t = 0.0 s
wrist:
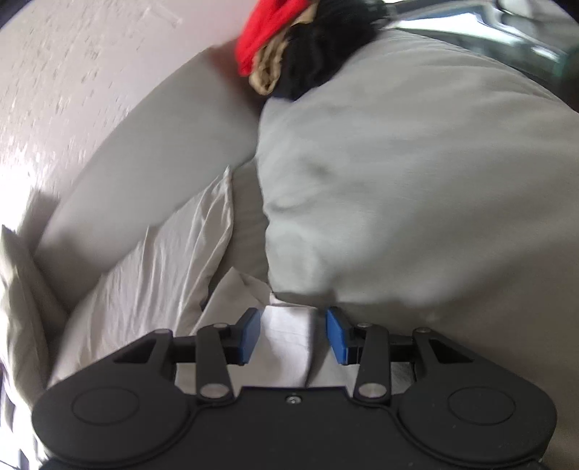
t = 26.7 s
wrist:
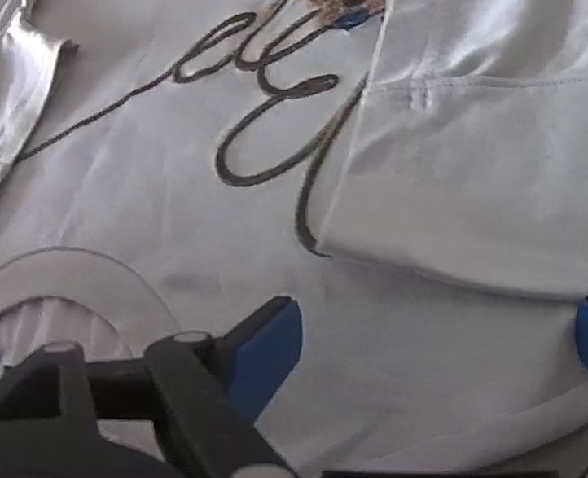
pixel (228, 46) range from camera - 0.26 meters.
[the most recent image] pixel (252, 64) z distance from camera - 0.24 meters.
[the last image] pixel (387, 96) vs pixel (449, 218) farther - Pixel (387, 96).
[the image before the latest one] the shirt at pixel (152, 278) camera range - 0.39 meters.
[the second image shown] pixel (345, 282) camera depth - 0.18 meters.
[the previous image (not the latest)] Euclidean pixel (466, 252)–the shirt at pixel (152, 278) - 0.42 meters.
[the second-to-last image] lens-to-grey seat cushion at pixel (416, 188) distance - 0.13 meters.
